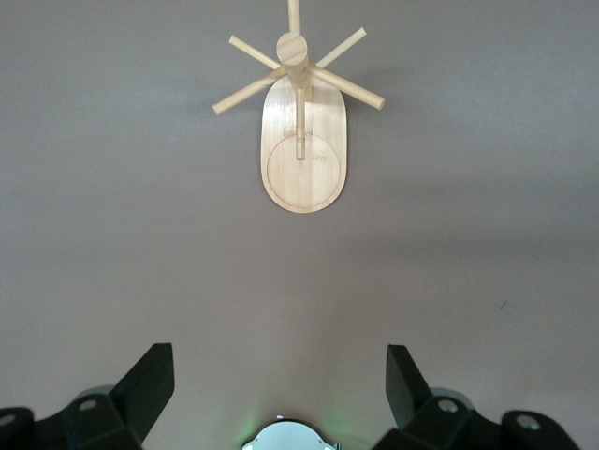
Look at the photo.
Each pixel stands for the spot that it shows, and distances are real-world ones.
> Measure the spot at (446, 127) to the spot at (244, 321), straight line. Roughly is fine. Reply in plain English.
The 3D distance between the spot at (446, 127) and the spot at (244, 321) comes to 476 mm.
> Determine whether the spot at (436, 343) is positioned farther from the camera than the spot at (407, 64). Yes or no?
yes
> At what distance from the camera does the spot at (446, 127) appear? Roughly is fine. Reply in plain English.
The photo places the spot at (446, 127) at a depth of 572 mm.
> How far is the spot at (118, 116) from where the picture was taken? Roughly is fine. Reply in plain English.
The distance from the camera to the spot at (118, 116) is 586 mm.
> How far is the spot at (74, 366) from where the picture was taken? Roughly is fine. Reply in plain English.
Measured from the camera, the spot at (74, 366) is 695 mm away.
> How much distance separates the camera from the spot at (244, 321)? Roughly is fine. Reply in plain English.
Measured from the camera, the spot at (244, 321) is 660 mm away.
